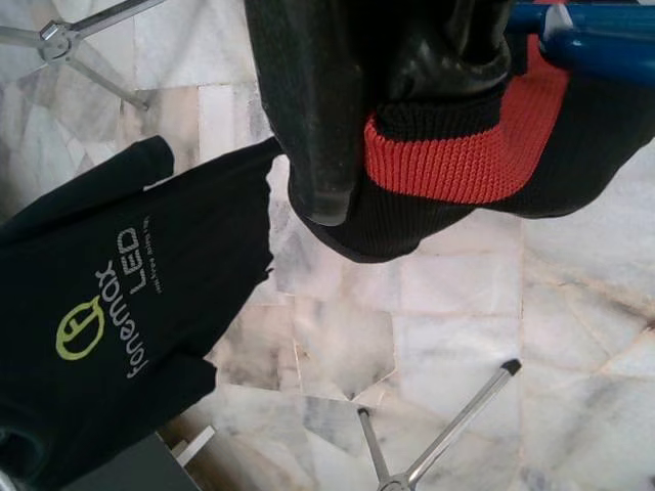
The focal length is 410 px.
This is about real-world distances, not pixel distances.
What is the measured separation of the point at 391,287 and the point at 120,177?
67.5 centimetres

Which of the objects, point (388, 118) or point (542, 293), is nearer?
point (388, 118)

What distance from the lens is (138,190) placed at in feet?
1.559

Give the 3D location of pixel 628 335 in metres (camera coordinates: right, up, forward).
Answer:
(0.574, -0.162, 0.786)

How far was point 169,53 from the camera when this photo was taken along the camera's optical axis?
1.026 metres

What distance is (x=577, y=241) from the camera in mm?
768

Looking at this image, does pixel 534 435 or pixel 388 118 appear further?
pixel 534 435

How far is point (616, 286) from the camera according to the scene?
766 mm

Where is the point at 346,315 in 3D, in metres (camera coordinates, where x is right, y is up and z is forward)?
(0.045, -0.168, 1.069)

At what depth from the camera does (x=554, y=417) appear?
0.910 meters

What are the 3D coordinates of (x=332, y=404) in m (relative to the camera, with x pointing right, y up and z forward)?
(0.008, -0.457, 1.217)

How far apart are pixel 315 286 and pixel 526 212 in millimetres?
986

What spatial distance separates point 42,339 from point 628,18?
1.814ft

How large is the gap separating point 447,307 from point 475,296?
6.9 cm

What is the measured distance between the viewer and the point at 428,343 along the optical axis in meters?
0.986

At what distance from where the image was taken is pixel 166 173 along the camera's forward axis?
0.463 m

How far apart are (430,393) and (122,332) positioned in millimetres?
758

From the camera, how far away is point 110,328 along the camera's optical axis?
1.783 ft

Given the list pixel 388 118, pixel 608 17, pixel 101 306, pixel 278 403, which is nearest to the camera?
pixel 388 118

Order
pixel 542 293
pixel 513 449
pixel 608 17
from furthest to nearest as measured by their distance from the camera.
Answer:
pixel 513 449, pixel 542 293, pixel 608 17

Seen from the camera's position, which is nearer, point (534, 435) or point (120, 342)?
point (120, 342)

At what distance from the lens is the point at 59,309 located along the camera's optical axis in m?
0.467

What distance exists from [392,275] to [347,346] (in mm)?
263
